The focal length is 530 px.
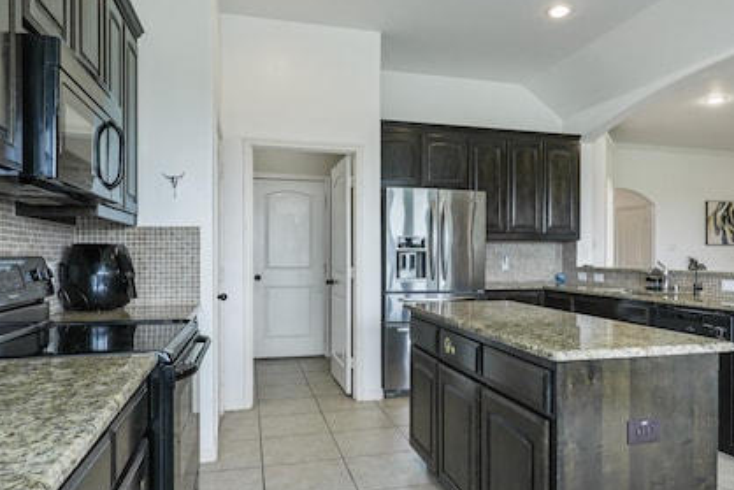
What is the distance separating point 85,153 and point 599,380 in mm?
1828

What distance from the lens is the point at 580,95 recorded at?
521 cm

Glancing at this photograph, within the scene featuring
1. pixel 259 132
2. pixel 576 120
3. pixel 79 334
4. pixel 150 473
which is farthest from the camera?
pixel 576 120

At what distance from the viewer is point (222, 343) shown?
4.07m

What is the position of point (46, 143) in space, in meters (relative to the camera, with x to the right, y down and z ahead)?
(-0.82, -0.26, 1.45)

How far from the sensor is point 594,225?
567cm

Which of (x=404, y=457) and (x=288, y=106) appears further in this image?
(x=288, y=106)

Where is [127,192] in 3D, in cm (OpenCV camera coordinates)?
(-116, -26, 270)

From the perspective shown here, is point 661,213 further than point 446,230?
Yes

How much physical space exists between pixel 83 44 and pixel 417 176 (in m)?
3.29

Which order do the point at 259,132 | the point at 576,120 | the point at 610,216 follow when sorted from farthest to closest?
the point at 610,216 > the point at 576,120 > the point at 259,132

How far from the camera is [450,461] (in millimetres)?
2410

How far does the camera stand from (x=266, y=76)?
4.26 metres

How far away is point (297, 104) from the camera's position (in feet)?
14.1

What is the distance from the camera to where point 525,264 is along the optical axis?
5.65m

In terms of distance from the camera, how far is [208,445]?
3.15m

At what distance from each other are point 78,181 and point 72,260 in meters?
1.03

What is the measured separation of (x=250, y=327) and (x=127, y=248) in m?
1.30

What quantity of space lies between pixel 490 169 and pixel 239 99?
7.87 ft

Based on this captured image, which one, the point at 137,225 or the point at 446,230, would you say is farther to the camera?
the point at 446,230

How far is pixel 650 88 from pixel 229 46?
3.53m

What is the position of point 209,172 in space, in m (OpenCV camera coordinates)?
(-0.90, -0.42, 3.18)

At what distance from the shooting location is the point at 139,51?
10.4 feet
